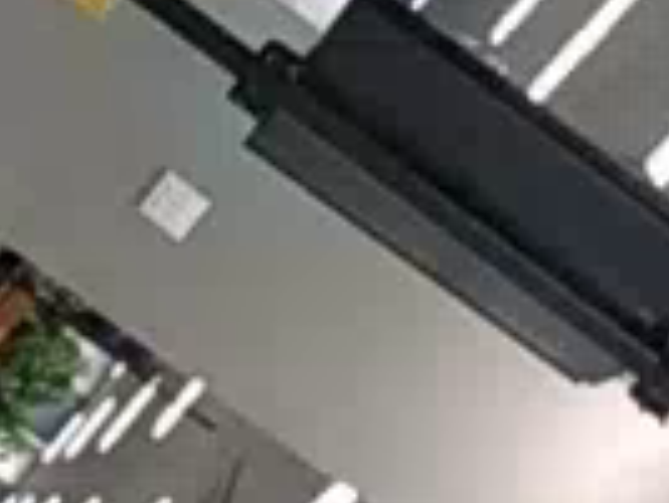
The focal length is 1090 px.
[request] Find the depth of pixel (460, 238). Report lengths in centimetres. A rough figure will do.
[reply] Roughly 163 centimetres.
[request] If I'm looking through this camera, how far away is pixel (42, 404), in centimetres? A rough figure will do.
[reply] Roughly 978 centimetres from the viewpoint.
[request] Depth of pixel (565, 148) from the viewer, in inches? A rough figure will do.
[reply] Close to 67 inches.
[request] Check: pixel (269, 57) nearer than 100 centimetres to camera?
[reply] No.
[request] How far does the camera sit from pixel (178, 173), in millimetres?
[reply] 2393 millimetres or so.
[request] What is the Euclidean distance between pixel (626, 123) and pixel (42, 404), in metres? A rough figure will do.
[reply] I get 6.47 metres.
